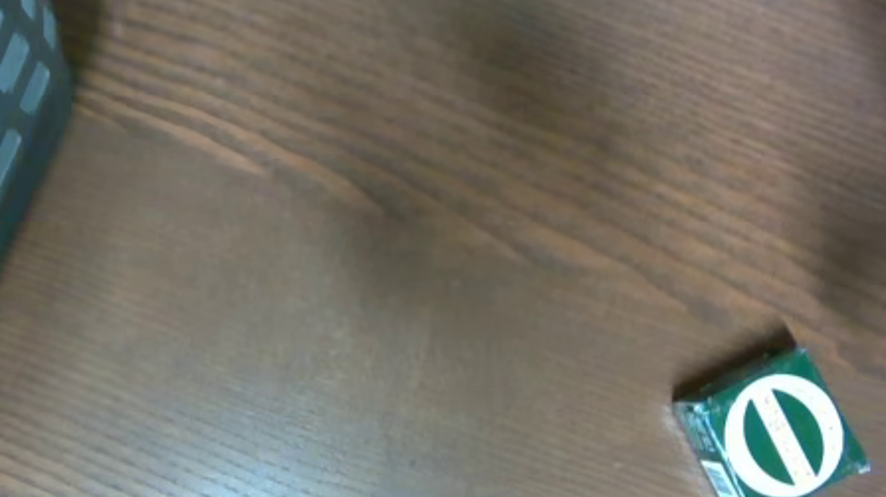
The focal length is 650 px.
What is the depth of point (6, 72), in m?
0.244
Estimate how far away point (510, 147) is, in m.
0.328
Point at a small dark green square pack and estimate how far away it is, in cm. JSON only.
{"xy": [774, 444], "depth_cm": 29.4}
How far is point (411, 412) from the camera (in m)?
0.316
